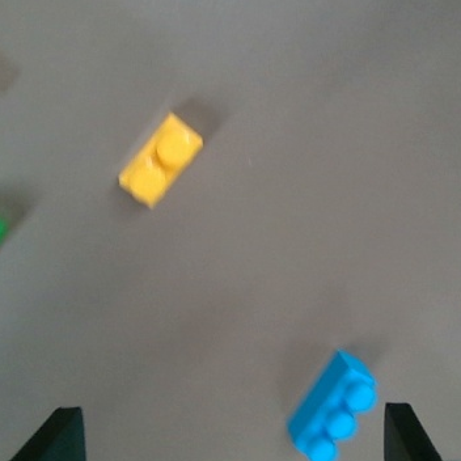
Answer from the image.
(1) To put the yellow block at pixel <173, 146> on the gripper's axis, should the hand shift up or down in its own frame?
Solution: up
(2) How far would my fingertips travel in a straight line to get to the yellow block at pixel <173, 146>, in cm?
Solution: ~24.3 cm
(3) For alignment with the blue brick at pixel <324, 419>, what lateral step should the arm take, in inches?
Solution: right: 2.4 in
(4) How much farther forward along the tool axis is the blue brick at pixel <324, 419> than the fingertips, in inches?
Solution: ~11.6 in
